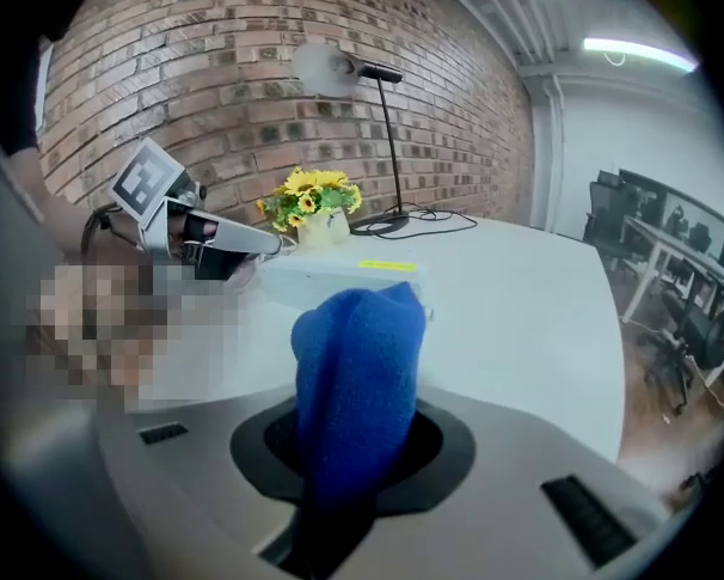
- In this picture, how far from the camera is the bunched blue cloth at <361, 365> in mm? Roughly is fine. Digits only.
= 65
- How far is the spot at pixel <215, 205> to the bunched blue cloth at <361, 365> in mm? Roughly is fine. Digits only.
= 473
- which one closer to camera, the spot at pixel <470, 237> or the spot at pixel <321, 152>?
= spot at pixel <470, 237>
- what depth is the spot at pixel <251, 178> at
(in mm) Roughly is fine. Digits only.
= 343
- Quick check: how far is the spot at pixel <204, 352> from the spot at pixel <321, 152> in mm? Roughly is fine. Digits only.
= 512
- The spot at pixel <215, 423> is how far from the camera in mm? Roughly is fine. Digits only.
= 95
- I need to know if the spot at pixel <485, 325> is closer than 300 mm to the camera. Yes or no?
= Yes.
